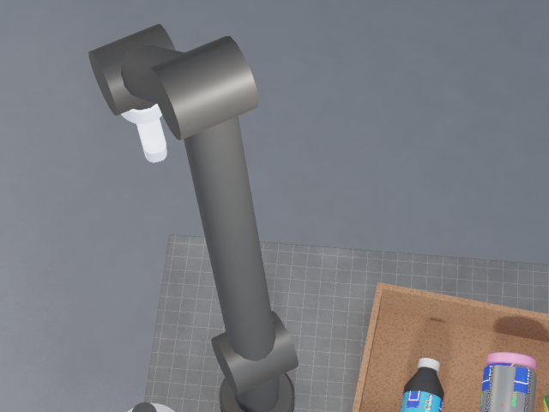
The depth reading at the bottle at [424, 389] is 1.89 m.
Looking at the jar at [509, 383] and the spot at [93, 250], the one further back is the spot at [93, 250].
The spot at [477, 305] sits 1.93 m from the camera.
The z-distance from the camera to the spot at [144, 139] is 1.72 m.
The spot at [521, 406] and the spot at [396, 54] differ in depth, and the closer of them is the spot at [521, 406].
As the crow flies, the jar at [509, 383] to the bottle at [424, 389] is 0.12 m.
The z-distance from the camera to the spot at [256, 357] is 1.74 m.
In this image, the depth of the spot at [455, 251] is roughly 2.75 m.
